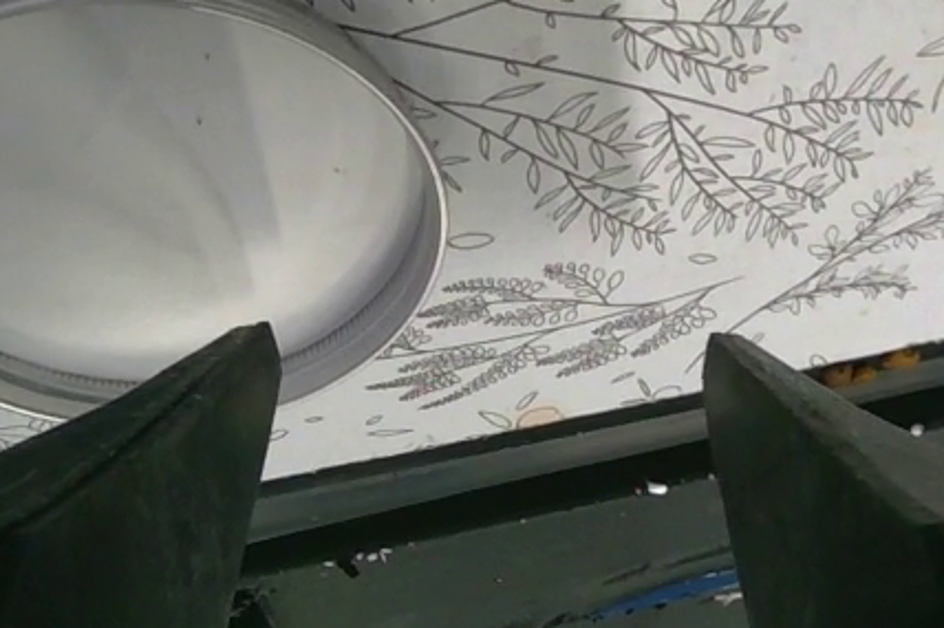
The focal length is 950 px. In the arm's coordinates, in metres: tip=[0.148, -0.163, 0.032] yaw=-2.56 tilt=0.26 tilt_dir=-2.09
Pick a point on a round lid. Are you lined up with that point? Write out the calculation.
Round lid: at (126, 175)
Going straight down, the gripper lands at: (453, 244)
Error right in the picture ≈ -0.048 m
Error up in the picture ≈ 0.025 m
Picture right, in the arm's axes = (cos(yaw), sin(yaw)) = (cos(-2.56), sin(-2.56)) = (-0.836, -0.549)
Picture up, in the arm's axes = (-sin(yaw), cos(yaw)) = (0.549, -0.836)
Move = error right × picture right + error up × picture up = -0.048 × (-0.836, -0.549) + 0.025 × (0.549, -0.836) = (0.054, 0.005) m
Target = tip + move = (0.148, -0.163) + (0.054, 0.005) = (0.202, -0.158) m
Distance to move = √(0.054² + 0.005²) = 0.054 m
Lined up (within 0.02 m)? 0.054 ≥ 0.02, so no
